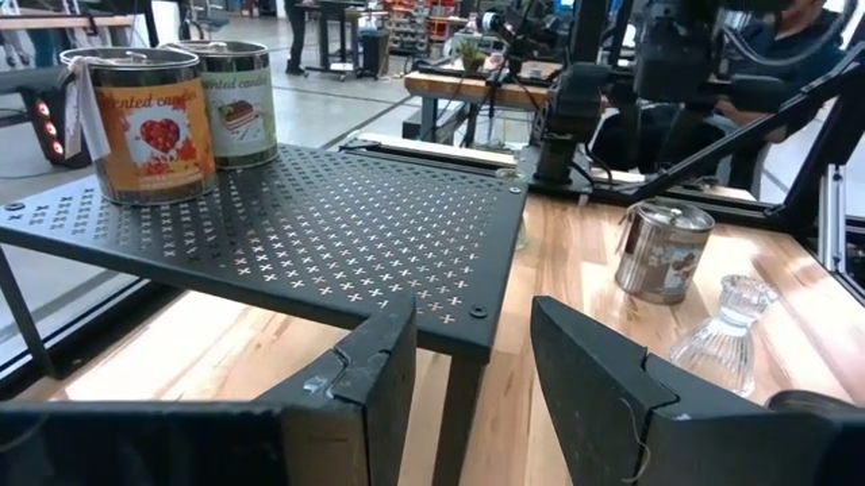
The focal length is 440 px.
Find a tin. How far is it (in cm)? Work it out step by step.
Pixel: (235, 61)
Edges: (214, 42), (232, 167)
Size in pixels = √((232 − 214)² + (167 − 42)²) = 126 px
True size ≈ 10.1 cm
Distance = focal length × true size ÷ size in pixels = 440 × 10.1 ÷ 126 = 35.3 cm
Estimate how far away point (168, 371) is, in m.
0.350
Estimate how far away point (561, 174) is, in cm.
74.4
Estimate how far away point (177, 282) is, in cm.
23.5
